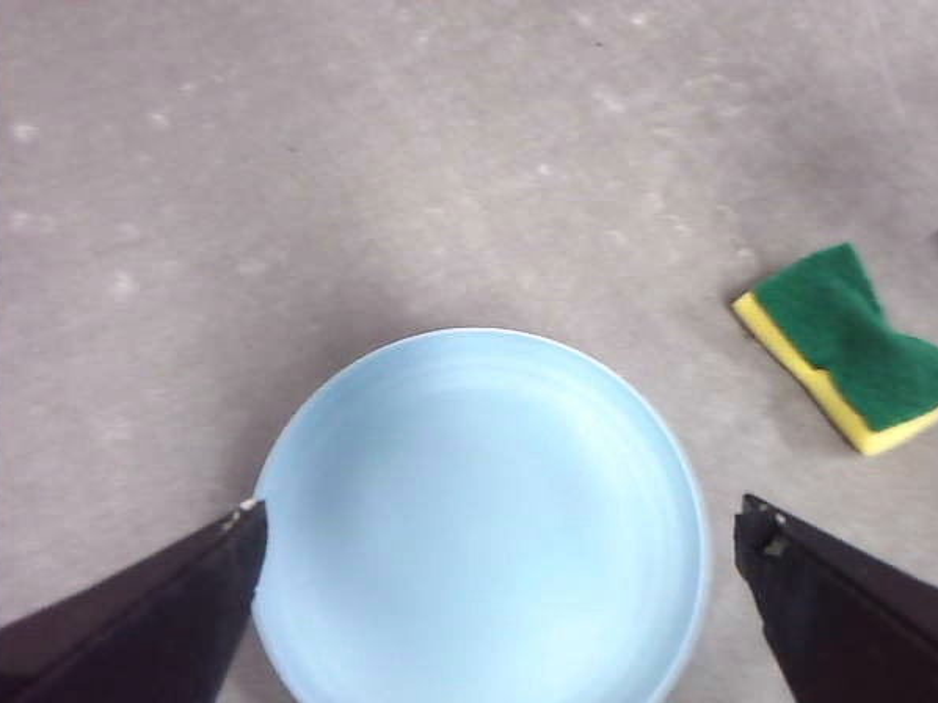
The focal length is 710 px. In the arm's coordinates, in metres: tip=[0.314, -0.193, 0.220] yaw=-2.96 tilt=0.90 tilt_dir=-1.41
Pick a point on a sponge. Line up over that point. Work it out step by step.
Sponge: at (883, 383)
Going straight down, the gripper lands at: (493, 686)
Error right in the picture ≈ 0.190 m
Error up in the picture ≈ 0.132 m
Picture right, in the arm's axes = (cos(yaw), sin(yaw)) = (cos(-2.96), sin(-2.96)) = (-0.984, -0.181)
Picture up, in the arm's axes = (-sin(yaw), cos(yaw)) = (0.181, -0.984)
Move = error right · picture right + error up · picture up = 0.190 · (-0.984, -0.181) + 0.132 · (0.181, -0.984) = (-0.163, -0.164) m
Goal = tip + move = (0.314, -0.193) + (-0.163, -0.164) = (0.151, -0.357) m
Distance to move = √((-0.163)² + (-0.164)²) = 0.231 m
Already lined up (within 0.02 m)? 0.231 ≥ 0.02, so no
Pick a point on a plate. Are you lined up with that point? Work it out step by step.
Plate: at (485, 571)
Going straight down, the gripper lands at: (493, 686)
Error right in the picture ≈ -0.004 m
Error up in the picture ≈ 0.049 m
Picture right, in the arm's axes = (cos(yaw), sin(yaw)) = (cos(-2.96), sin(-2.96)) = (-0.984, -0.181)
Picture up, in the arm's axes = (-sin(yaw), cos(yaw)) = (0.181, -0.984)
Move = error right · picture right + error up · picture up = -0.004 · (-0.984, -0.181) + 0.049 · (0.181, -0.984) = (0.013, -0.047) m
Goal = tip + move = (0.314, -0.193) + (0.013, -0.047) = (0.327, -0.240) m
Distance to move = √(0.013² + (-0.047)²) = 0.049 m
Lined up (within 0.02 m)? 0.049 ≥ 0.02, so no
